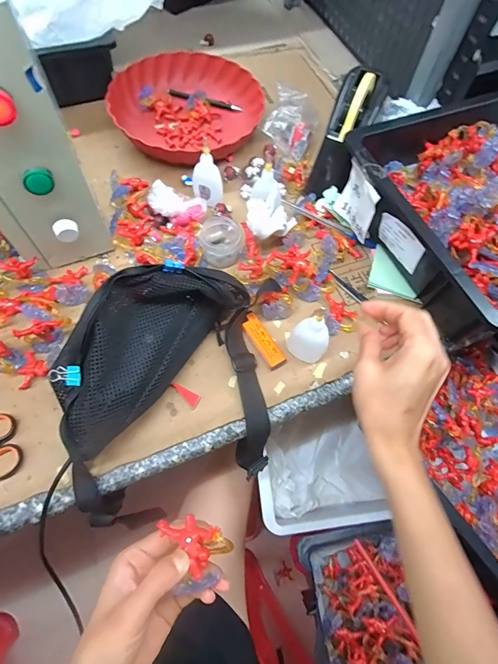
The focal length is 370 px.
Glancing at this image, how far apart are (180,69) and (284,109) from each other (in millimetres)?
220

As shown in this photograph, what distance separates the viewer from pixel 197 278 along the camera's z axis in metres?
0.39

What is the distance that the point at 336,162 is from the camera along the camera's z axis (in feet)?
1.69

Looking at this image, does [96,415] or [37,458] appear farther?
[37,458]

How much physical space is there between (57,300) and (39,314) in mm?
30

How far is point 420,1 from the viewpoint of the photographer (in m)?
0.58

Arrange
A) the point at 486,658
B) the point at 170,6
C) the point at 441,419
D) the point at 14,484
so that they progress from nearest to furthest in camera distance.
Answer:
1. the point at 486,658
2. the point at 14,484
3. the point at 441,419
4. the point at 170,6

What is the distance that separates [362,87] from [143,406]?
510 mm

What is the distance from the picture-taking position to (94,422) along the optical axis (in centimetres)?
35.5

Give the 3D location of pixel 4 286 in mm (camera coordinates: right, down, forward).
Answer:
(-322, -59, 483)

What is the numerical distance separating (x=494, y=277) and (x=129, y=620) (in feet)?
1.62

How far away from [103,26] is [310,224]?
0.45 meters

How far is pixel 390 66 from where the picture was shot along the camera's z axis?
26.65 inches

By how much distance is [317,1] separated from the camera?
2.653 ft

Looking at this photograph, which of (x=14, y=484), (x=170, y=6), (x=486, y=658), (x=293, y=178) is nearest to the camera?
(x=486, y=658)

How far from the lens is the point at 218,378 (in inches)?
17.29

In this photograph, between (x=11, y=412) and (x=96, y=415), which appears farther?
(x=11, y=412)

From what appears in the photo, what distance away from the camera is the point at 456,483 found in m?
0.52

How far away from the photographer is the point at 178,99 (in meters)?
0.66

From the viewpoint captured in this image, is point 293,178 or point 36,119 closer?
point 36,119

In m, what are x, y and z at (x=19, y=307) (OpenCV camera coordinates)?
(-0.287, -0.031, 0.458)

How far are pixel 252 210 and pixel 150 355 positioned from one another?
9.25 inches

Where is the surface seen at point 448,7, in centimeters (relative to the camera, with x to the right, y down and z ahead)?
(26.5, -43.1, 48.7)
